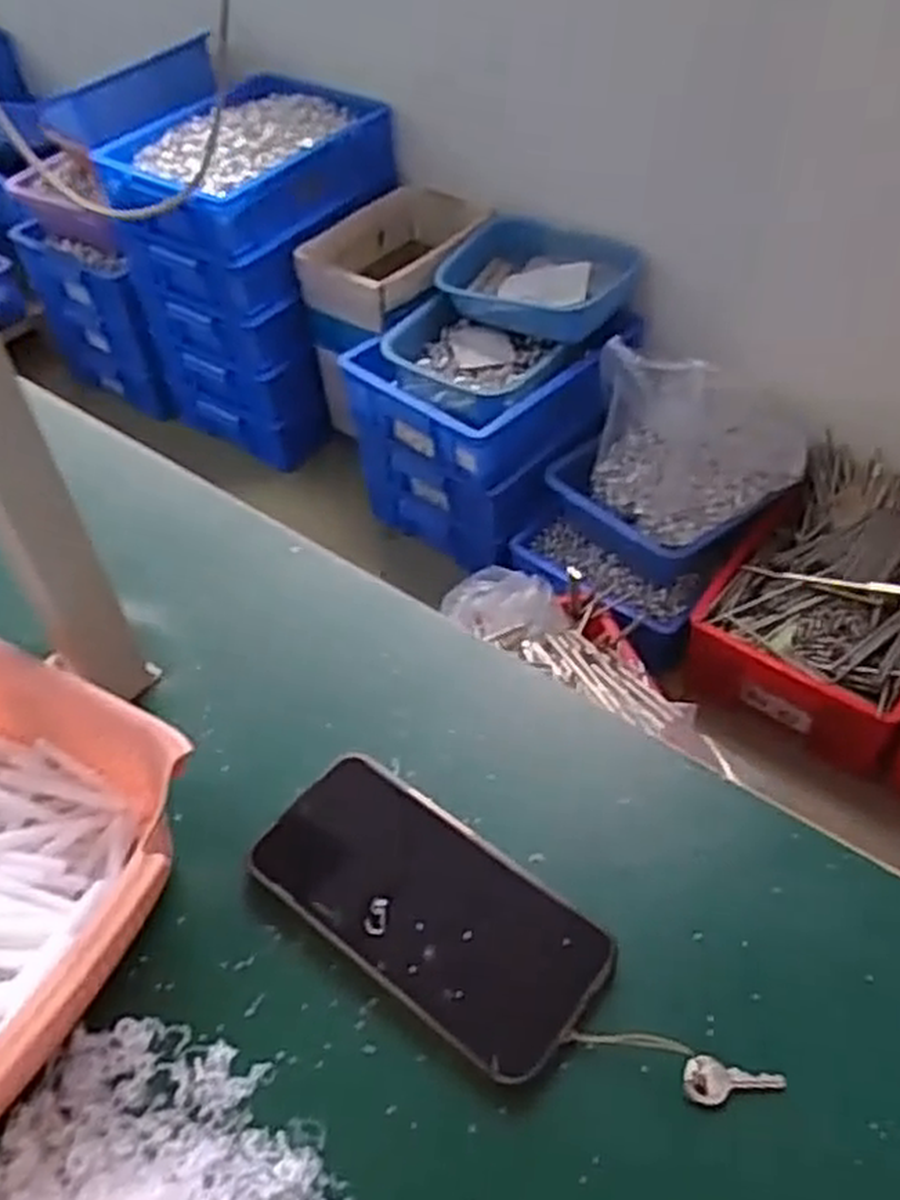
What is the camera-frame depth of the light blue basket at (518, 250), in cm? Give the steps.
Opposite edges: (447, 257), (631, 302)
Actual size parallel to the image plane ≈ 29.9 cm
Size in the image = √((631 - 447)² + (302 - 257)²) = 189 px
Focal length ≈ 950 px
Depth = focal length × actual size / size in the image = 950 × 29.9 / 189 = 150.3 cm
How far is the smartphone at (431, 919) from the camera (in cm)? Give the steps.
Opposite edges: (297, 797), (574, 1028)
Actual size parallel to the image plane ≈ 16.0 cm
Size in the image = √((574 - 297)² + (1028 - 797)²) = 361 px
Depth = focal length × actual size / size in the image = 950 × 16.0 / 361 = 42.1 cm
